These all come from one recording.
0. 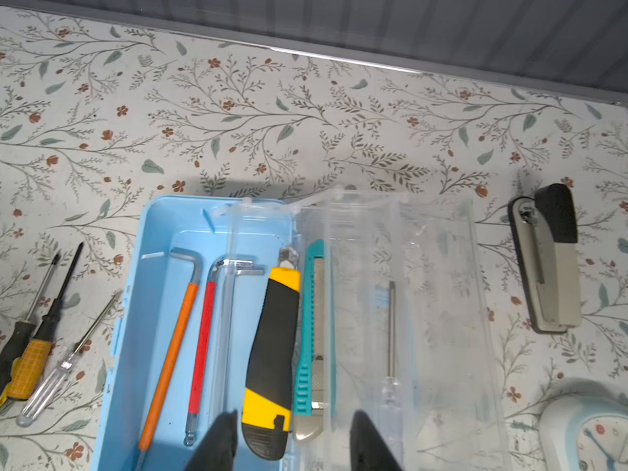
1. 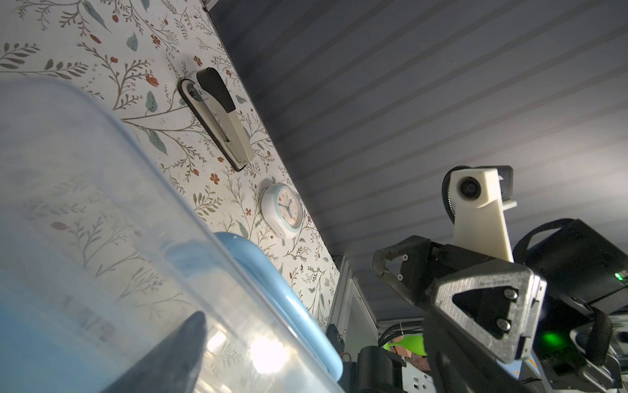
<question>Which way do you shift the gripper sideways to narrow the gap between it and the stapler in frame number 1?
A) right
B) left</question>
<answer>B)</answer>
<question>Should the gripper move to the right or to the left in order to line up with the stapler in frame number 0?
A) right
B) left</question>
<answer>A)</answer>
